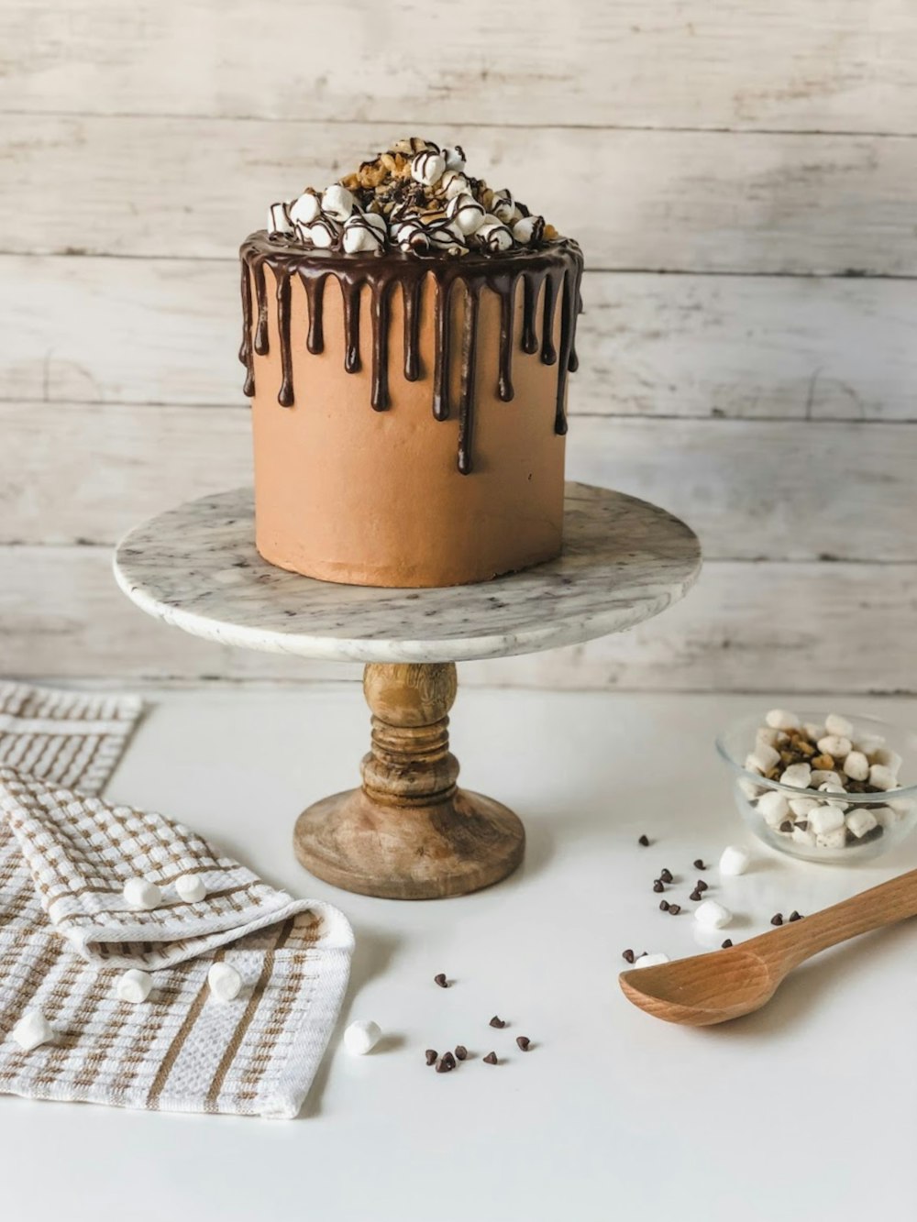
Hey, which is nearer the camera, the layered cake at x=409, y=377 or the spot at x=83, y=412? The layered cake at x=409, y=377 is in front.
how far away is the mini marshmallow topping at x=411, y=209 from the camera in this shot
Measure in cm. Looks like 106.1 cm.
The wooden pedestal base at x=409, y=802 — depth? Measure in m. Approximately 1.168 m.
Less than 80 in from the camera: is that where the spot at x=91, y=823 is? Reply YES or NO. YES
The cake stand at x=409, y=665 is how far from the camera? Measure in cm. 113.2 cm.
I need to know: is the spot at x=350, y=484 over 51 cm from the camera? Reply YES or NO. YES
